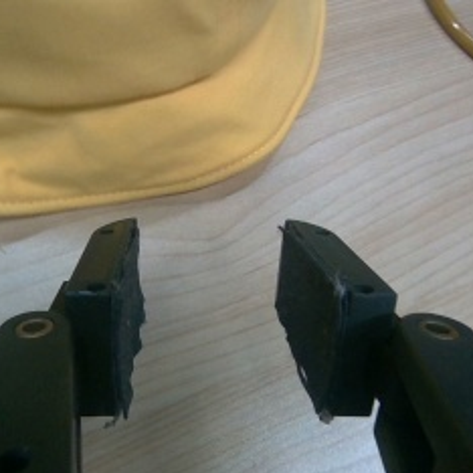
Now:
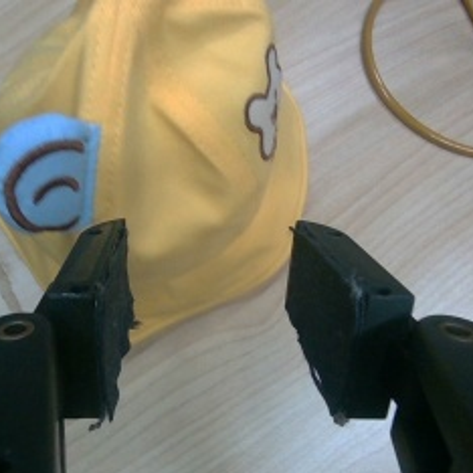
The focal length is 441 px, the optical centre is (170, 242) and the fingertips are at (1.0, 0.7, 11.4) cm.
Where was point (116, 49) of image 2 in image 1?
out of view
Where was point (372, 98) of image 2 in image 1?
[421, 7]
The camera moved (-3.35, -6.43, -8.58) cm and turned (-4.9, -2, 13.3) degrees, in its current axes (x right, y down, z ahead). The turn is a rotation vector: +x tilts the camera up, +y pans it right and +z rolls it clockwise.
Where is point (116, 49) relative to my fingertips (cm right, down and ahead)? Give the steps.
Same point in image 1: out of view, so can't triangulate
Estimated depth: about 14.9 cm
Right of the camera = (x - centre x) * depth / focal length = (116 - 170) * 14.9 / 441 = -1.8 cm
Down from the camera = (y - centre y) * depth / focal length = (49 - 242) * 14.9 / 441 = -6.5 cm
Offset = (right, down, depth) - fingertips = (-1.8, -6.5, 14.9) - (1.0, 0.7, 11.4) = (-2.8, -7.2, 3.5) cm
Between the fingers? no
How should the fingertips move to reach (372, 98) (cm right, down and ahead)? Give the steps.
Same point in image 1: (421, 7)
Lens distortion: small
With the camera's turn undone = (421, 7) rotated by (4.9, 2, -13.3) degrees = (386, -108)
Shift in y = -108 - 98 = -206 px
Pixels from centre = -108 - 242 = -350 px
Depth = (focal length * move down - pixels from centre * move ahead) / shift = (441 * (-6.43) - (-350) * (-8.58)) / (-206) = (-2835.63 - 3003) / (-206) = -5838.63 / (-206) = 28.3 cm
Right of the camera: about 13.1 cm
Down from the camera: about -9.4 cm
Offset = (right, down, depth) - fingertips = (13.1, -9.4, 28.3) - (1.0, 0.7, 11.4) = (12.1, -10.1, 16.9) cm
Between the fingers? no
